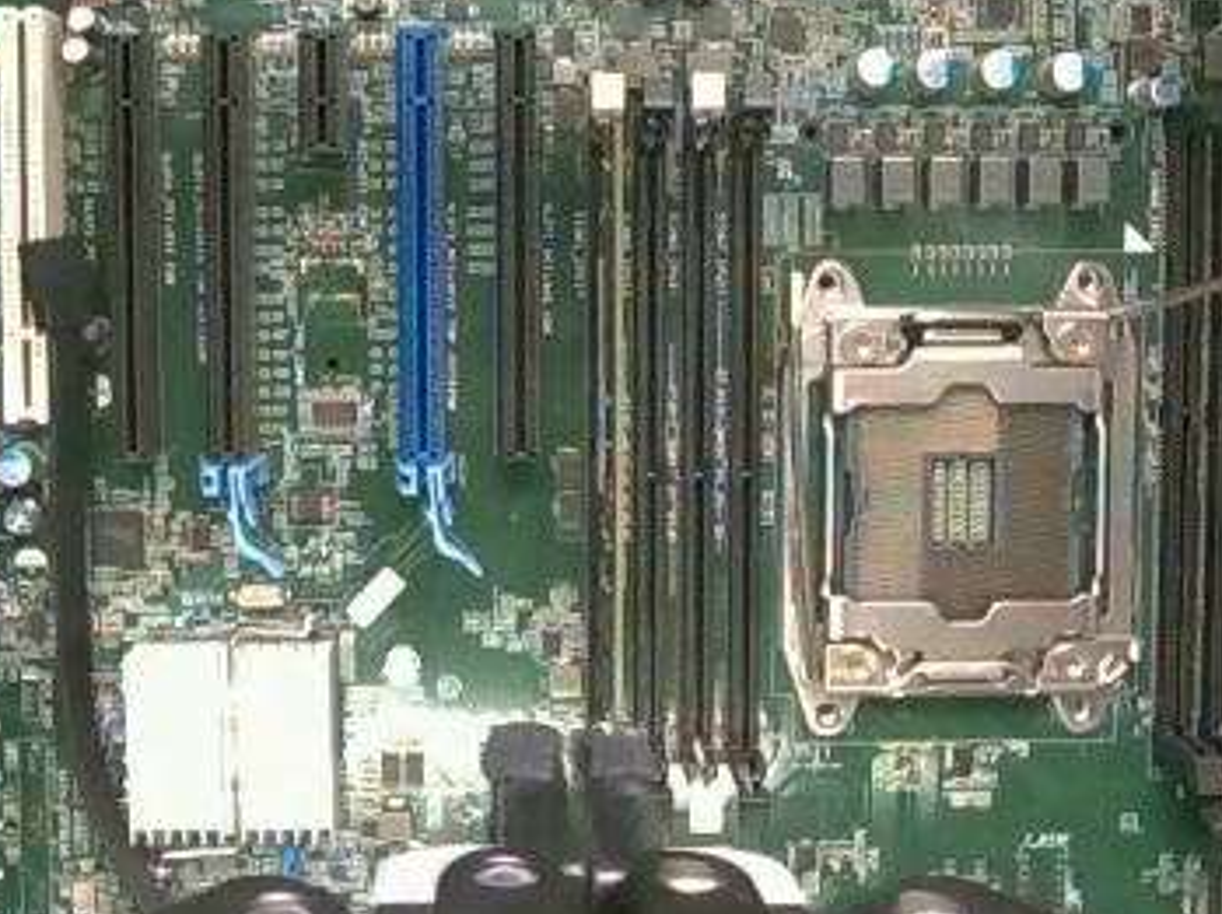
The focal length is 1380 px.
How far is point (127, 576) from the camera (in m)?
0.302
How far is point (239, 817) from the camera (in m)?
0.295
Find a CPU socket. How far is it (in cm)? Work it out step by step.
Pixel: (957, 502)
Endpoints: (959, 309), (959, 695)
Apparent span = 695 - 309 = 386 px
Physical span ~ 8.4 cm
Distance from the camera = focal length * physical span / apparent span = 1380 * 8.4 / 386 = 30.0 cm
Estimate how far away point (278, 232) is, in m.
0.299
